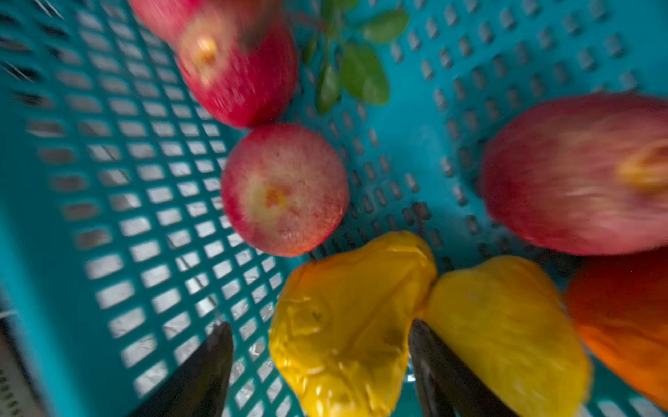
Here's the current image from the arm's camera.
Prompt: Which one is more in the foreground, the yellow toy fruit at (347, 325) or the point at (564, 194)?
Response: point at (564, 194)

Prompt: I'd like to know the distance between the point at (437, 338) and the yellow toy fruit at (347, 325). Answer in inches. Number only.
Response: 1.3

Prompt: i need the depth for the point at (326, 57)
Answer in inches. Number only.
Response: 5.3

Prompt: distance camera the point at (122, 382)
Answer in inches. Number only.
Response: 3.4

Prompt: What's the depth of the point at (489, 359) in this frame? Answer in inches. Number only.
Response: 3.1

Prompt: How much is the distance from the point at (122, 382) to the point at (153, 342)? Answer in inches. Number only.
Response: 0.6

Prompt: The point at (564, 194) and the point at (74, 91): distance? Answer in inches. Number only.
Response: 7.7

